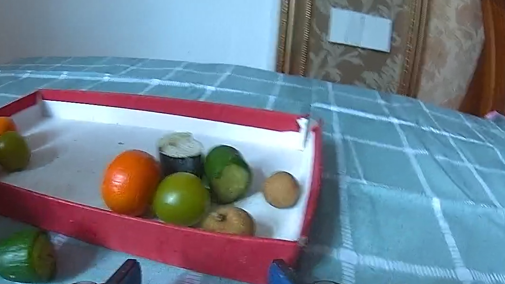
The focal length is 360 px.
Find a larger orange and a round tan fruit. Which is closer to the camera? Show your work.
Larger orange: at (130, 181), depth ≈ 21.3 cm
Round tan fruit: at (281, 189), depth ≈ 24.1 cm
Depths: 21.3 < 24.1
Closer to the camera: larger orange
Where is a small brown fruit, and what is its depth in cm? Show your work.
Position in the image: (227, 221)
Endpoints: (206, 217), (254, 223)
Size in the image = sqrt((254 - 206)^2 + (223 - 217)^2) = 48 px
True size ≈ 2.8 cm
Distance from the camera = focal length * true size / size in the image = 360 * 2.8 / 48 = 21.0 cm
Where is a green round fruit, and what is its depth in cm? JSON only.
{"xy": [12, 149], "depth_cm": 26.7}
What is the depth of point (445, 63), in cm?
85.2
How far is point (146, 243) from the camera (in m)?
0.192
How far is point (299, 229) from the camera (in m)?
0.204
